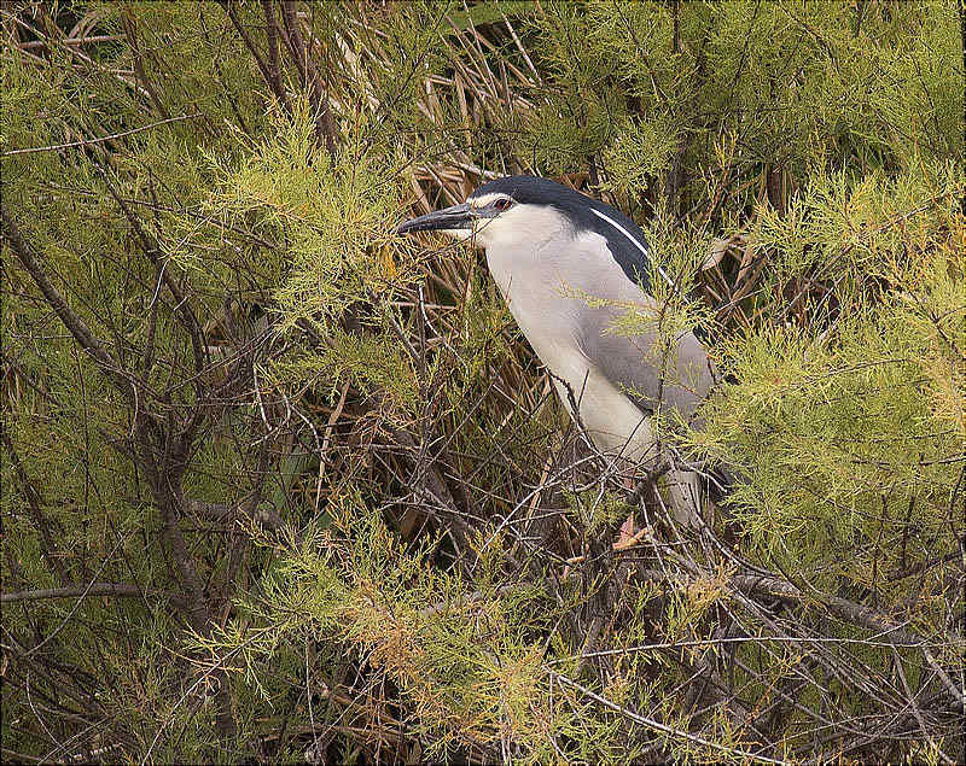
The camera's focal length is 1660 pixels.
Input: how far away is the bird from the camera in this shot
I need it in m. Round it.
Output: 1.4
